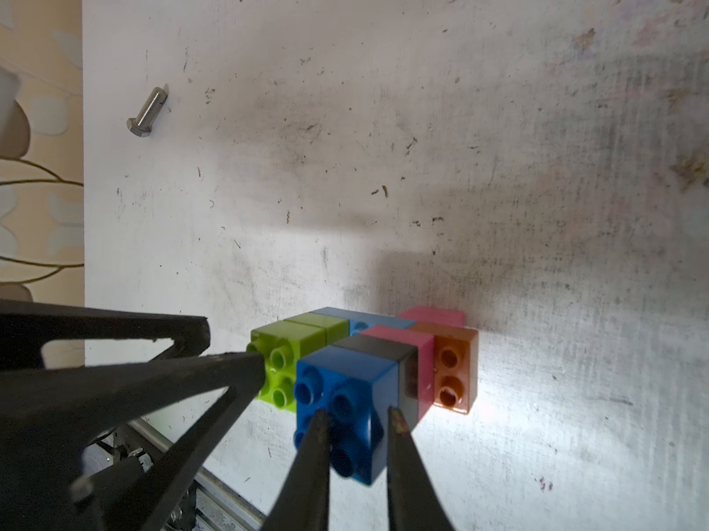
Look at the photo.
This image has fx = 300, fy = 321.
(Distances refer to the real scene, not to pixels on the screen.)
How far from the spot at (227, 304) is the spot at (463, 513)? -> 25.7 cm
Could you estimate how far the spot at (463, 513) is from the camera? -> 19.2 cm
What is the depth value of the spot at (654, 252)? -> 14.0 cm
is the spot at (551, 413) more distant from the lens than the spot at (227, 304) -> nope
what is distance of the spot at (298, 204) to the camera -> 25.7 cm
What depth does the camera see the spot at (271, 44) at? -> 26.9 cm
